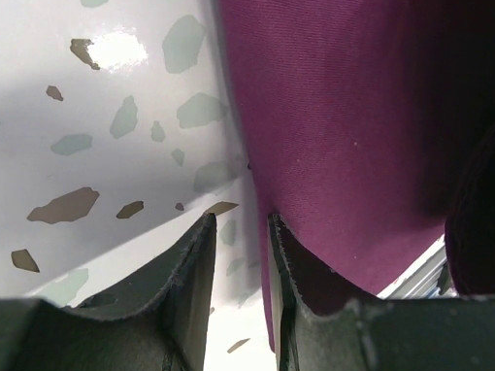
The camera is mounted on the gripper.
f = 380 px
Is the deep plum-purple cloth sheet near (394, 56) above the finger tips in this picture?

Yes

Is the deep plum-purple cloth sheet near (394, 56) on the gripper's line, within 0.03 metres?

No

